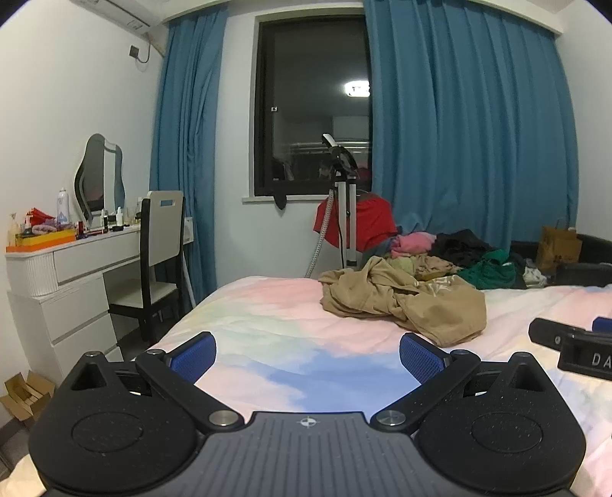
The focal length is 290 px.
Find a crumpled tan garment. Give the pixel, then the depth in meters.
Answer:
(402,301), 0.513 meters

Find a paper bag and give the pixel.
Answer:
(556, 249)

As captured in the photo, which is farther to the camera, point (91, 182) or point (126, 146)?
point (126, 146)

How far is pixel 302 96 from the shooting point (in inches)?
67.00

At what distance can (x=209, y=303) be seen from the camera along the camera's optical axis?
2.011 ft

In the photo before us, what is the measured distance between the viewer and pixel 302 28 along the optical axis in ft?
5.075

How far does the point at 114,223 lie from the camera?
1323mm

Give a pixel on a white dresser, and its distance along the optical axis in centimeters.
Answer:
(77, 267), 82.1 centimeters

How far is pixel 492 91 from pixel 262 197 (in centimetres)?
169.2

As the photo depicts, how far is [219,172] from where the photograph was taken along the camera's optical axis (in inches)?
69.95

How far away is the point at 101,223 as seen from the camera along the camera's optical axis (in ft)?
3.849

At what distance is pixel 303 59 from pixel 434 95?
0.920 metres

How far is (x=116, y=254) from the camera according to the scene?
1042 mm

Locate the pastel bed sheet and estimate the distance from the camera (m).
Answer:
[267,317], 0.546 m

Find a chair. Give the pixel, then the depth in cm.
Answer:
[160,237], 121.8 cm

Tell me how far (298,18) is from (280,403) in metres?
2.264

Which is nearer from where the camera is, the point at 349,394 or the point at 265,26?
the point at 349,394

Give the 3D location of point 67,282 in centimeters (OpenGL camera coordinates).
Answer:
(-87.4, -5.9, -78.2)

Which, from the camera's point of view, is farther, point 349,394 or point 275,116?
point 275,116

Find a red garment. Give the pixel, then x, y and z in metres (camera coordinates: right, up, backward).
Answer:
(372, 223), at (0.315, 0.205, -1.359)

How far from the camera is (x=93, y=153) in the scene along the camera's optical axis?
3.754 feet

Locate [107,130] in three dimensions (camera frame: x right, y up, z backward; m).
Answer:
(-1.165, 0.792, -1.239)

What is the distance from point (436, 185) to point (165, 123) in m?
1.798
